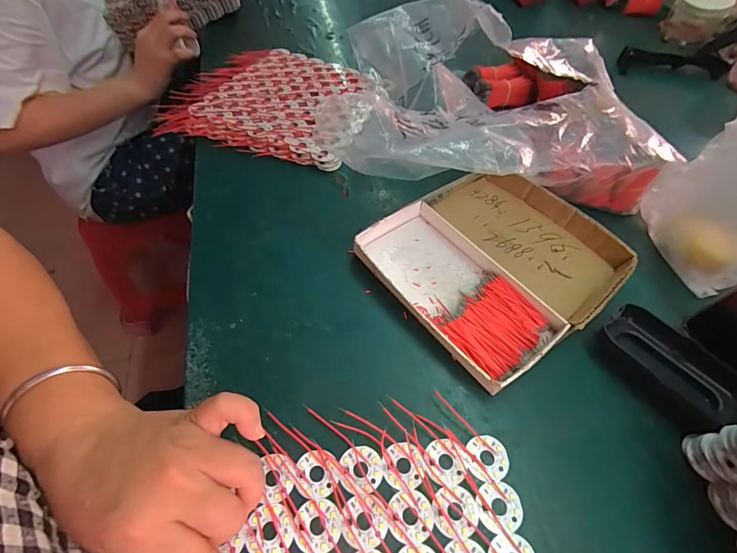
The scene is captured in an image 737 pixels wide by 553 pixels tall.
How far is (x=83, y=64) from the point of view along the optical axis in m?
0.65

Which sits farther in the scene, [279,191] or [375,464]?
[279,191]

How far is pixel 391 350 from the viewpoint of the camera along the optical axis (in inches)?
13.00

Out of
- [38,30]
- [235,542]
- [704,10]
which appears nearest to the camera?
[235,542]

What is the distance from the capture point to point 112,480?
19.9 centimetres

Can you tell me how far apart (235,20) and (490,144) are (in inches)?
21.16

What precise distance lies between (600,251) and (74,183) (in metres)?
0.89

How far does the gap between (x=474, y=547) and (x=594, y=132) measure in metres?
0.39

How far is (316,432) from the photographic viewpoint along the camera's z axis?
286mm

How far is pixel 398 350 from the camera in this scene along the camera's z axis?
0.33 m

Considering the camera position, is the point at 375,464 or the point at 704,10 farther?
the point at 704,10

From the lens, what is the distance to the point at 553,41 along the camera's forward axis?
52.3 cm

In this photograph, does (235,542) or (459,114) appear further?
(459,114)

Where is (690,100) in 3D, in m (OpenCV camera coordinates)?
(0.472, -0.257, 0.565)

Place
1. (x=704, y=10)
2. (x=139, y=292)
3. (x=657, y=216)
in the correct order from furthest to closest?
(x=139, y=292), (x=704, y=10), (x=657, y=216)

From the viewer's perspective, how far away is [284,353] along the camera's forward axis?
323mm

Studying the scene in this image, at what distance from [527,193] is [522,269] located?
98 mm

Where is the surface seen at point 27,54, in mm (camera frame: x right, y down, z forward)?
(-486, -316, 548)

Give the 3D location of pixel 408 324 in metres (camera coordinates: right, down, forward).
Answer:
(0.036, 0.043, 0.345)

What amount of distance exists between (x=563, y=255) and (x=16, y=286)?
464mm

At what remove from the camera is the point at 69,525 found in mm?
203

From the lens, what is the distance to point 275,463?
272 mm

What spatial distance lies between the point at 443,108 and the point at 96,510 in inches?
18.58
